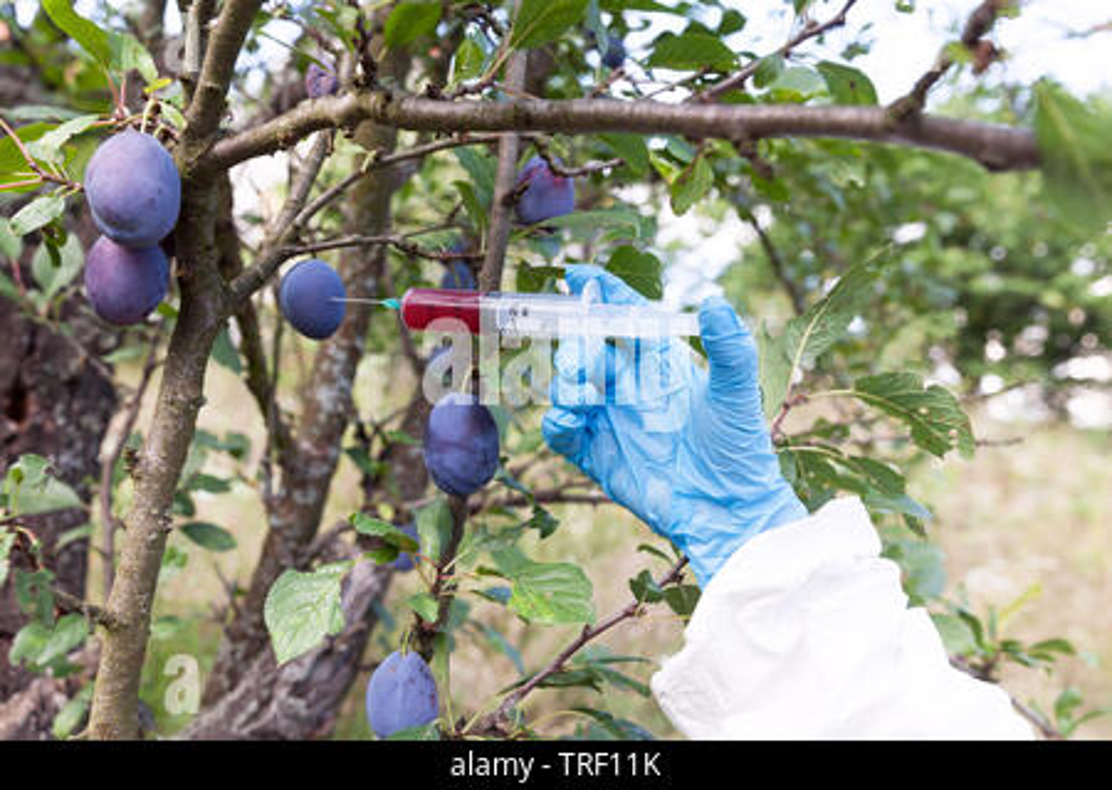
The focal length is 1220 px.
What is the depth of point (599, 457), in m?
0.642
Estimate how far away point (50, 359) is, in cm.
87.7
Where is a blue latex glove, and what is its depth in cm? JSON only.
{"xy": [673, 430], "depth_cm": 63.9}
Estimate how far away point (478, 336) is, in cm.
60.0
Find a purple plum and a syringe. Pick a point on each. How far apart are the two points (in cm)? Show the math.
Purple plum: at (134, 188), depth: about 48.7 cm
Syringe: at (539, 314), depth: about 58.6 cm
Offset across the image: about 16.6 cm
Depth offset = 58.6 - 48.7 = 9.9 cm
Straight-line distance = sqrt(offset across the image^2 + depth offset^2) = sqrt(16.6^2 + 9.9^2) = 19.3 cm
